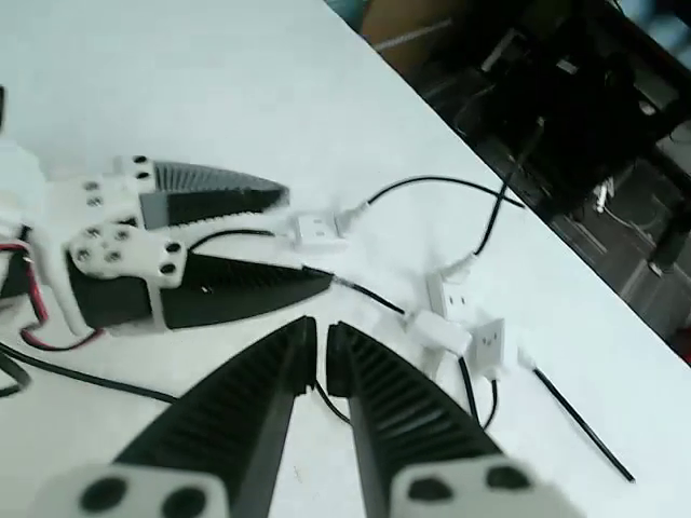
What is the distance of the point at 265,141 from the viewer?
480 mm

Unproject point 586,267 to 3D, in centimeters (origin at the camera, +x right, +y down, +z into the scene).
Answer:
(26.7, 1.6, 53.2)

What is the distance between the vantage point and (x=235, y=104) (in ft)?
1.62

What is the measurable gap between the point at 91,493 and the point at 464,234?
46.2cm

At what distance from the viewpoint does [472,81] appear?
1.82 metres

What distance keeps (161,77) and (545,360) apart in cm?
45.4

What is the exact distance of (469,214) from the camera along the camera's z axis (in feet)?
1.69

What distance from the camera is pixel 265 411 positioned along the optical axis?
9.6 centimetres

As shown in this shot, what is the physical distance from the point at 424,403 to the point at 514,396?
14.26 inches

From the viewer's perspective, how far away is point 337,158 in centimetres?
49.8

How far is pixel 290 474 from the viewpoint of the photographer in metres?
0.34

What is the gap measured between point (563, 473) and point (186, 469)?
0.41 meters

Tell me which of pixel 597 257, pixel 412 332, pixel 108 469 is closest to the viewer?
pixel 108 469

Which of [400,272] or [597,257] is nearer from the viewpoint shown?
[400,272]

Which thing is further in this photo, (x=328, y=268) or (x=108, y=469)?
(x=328, y=268)

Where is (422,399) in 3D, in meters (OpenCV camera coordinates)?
(0.017, 0.030, 0.101)

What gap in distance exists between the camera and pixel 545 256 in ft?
1.70

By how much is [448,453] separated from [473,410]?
1.120ft

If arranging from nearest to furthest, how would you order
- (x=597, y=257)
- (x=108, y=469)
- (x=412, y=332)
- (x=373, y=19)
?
(x=108, y=469) < (x=412, y=332) < (x=373, y=19) < (x=597, y=257)

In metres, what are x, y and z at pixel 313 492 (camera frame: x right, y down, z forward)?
(-0.017, 0.164, 0.336)

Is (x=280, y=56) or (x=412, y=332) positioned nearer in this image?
(x=412, y=332)

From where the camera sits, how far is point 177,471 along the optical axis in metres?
0.08

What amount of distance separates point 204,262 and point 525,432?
1.085 ft
